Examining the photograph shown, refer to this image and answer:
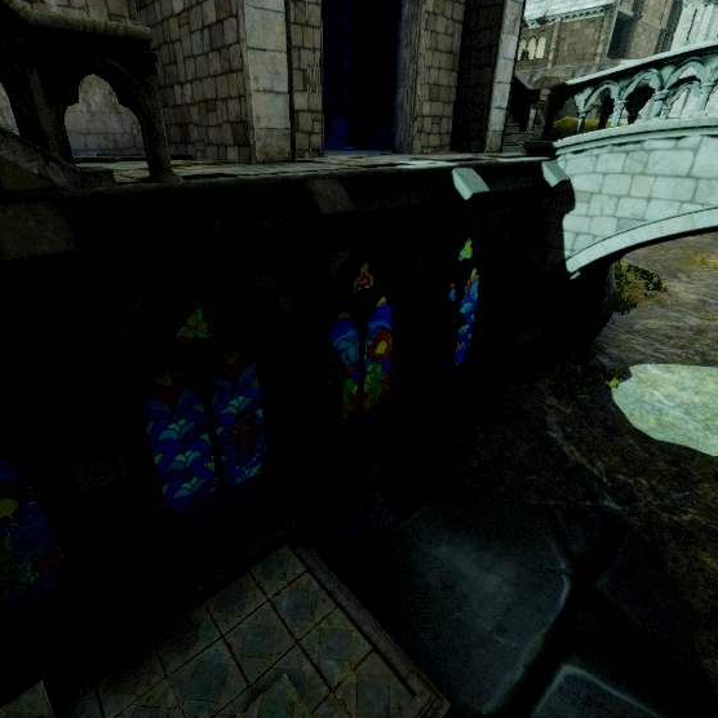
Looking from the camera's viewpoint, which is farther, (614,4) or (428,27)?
(614,4)

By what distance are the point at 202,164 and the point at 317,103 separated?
300cm

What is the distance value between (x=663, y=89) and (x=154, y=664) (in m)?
12.9

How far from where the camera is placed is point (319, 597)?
6.82 m

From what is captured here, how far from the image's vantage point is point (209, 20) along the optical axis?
5995 mm

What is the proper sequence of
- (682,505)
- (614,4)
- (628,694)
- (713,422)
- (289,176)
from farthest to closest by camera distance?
(614,4)
(713,422)
(682,505)
(628,694)
(289,176)

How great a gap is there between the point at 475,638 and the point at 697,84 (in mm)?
12672

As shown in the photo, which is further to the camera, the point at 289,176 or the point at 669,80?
the point at 669,80

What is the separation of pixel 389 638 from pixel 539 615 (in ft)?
8.29

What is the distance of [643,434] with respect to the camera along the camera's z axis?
1079cm

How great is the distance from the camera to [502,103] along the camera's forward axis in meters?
10.2

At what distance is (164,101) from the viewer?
26.1 feet

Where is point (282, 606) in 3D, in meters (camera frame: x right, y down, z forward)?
(-1.25, 3.90, 6.66)

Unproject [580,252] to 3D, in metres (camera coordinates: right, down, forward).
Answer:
(5.06, -2.48, 9.70)

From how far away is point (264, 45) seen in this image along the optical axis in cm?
583

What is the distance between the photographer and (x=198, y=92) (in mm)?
6912

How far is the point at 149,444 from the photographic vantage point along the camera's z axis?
5.66 meters

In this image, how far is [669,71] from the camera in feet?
25.5

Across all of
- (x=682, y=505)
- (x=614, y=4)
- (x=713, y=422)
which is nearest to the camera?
(x=682, y=505)

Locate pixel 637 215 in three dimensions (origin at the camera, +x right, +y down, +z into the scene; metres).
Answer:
(5.70, -2.99, 8.72)

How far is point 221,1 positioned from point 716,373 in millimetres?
15364

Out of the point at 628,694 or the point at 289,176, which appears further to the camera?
the point at 628,694

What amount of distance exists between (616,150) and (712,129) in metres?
1.49
